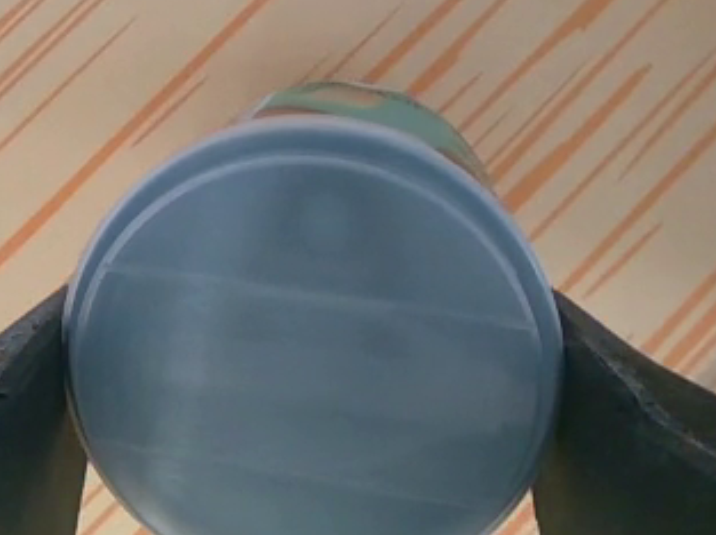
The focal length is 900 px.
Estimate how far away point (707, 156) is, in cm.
19.2
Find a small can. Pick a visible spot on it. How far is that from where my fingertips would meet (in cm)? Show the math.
Where the fingertips would meet: at (312, 301), depth ~ 14.9 cm
Small can: at (312, 350), depth ~ 11.6 cm
Forward = object depth - fingertip depth = 11.6 - 14.9 = -3.3 cm
Right of the fingertips ~ 0.0 cm
Down from the fingertips ~ 0.3 cm
Total distance = sqrt(forward**2 + right**2 + down**2) = sqrt((-3.3)**2 + 0.0**2 + 0.3**2) = 3.3 cm
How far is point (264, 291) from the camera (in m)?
0.115
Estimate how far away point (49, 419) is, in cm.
11.3
